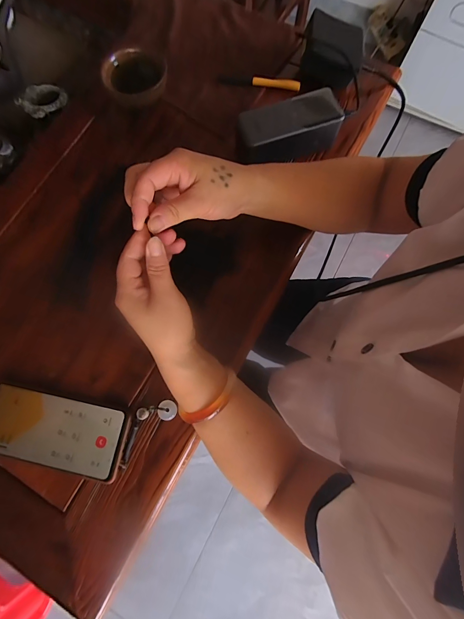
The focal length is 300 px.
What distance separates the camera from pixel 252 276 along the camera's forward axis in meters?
0.400

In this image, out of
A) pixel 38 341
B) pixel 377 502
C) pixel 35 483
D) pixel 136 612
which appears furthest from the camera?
pixel 136 612

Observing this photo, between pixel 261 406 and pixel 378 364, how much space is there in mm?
134

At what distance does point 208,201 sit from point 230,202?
0.022 meters

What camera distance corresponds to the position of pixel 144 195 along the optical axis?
0.249 m

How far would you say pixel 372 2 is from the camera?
1.804 metres

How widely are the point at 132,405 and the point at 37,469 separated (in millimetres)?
116

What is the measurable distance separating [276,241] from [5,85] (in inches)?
19.68

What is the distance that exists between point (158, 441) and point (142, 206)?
245 millimetres

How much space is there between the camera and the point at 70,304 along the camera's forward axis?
1.242 feet

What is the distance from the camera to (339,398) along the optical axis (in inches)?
11.47

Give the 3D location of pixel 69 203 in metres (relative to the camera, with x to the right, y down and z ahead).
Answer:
(-0.224, -0.146, 0.405)

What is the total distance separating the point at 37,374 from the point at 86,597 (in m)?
0.233

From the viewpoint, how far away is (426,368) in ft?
0.679

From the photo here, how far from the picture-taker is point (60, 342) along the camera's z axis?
1.199 ft

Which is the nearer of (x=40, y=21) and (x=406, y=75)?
(x=40, y=21)

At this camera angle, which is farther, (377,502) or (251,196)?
(251,196)

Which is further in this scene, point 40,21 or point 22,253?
point 40,21

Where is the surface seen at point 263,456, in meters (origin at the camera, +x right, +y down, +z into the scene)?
(0.030, 0.141, 0.290)

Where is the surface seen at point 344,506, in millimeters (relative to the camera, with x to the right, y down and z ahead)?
(85, 149, 228)

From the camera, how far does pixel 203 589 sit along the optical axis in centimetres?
94.3

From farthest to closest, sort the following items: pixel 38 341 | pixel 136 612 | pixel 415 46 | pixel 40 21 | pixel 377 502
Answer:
pixel 415 46 → pixel 136 612 → pixel 40 21 → pixel 38 341 → pixel 377 502

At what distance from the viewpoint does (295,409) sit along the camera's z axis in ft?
1.443
